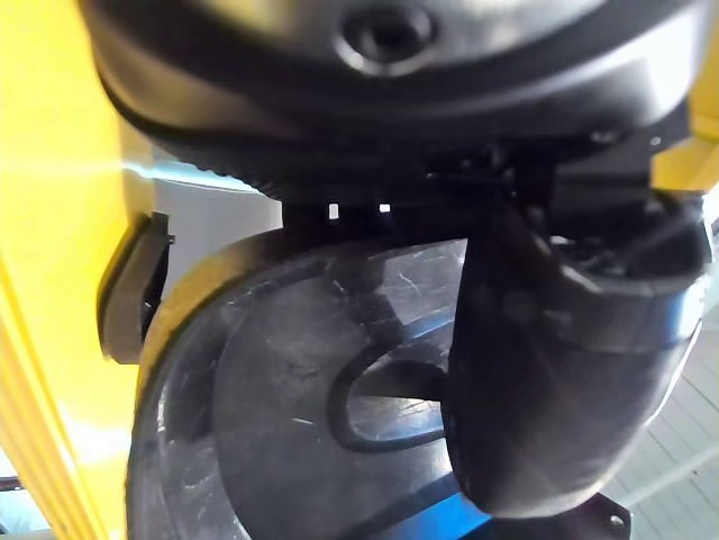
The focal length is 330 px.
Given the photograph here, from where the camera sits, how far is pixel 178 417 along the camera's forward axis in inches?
3.49

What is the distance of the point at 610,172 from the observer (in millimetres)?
50

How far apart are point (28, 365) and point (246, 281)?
0.879ft

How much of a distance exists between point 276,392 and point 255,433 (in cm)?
1.5

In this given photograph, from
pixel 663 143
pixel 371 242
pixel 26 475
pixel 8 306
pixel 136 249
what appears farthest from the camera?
pixel 136 249

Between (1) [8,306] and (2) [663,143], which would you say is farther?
(1) [8,306]

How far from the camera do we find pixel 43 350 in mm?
252

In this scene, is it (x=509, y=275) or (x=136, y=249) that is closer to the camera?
(x=509, y=275)

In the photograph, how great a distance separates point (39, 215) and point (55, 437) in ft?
0.631

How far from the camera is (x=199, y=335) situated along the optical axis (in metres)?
0.083

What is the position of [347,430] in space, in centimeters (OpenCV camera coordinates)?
(-1.0, 4.9, 11.6)

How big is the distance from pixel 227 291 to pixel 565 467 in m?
0.082

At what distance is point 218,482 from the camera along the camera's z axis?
0.340 ft

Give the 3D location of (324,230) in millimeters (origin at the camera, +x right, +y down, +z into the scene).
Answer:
(-13, -15, 87)

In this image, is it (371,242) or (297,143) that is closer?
(297,143)

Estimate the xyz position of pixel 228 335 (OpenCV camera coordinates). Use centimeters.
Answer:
(-3.9, 1.2, 8.9)

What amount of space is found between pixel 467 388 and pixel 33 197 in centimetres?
32.3

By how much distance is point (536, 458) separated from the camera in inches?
2.63

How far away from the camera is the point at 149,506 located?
0.300 feet

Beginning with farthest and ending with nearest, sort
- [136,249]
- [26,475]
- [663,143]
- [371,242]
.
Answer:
[136,249] → [26,475] → [371,242] → [663,143]

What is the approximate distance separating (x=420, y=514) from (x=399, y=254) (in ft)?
0.400

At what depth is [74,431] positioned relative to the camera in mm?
323

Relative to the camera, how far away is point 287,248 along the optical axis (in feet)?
0.284
